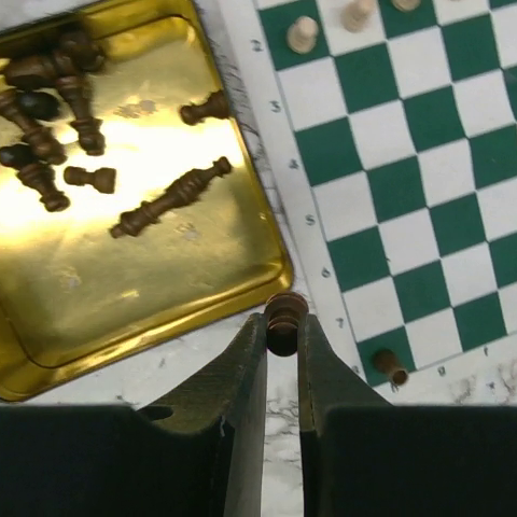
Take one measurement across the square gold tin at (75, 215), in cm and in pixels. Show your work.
Real size: about 18.1 cm
Opposite edges: (7, 31), (127, 354)
Size in pixels = sqrt((127 - 7)^2 + (354 - 31)^2) = 345 px
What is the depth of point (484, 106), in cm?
31.2
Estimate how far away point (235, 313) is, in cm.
29.3
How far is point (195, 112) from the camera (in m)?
0.27
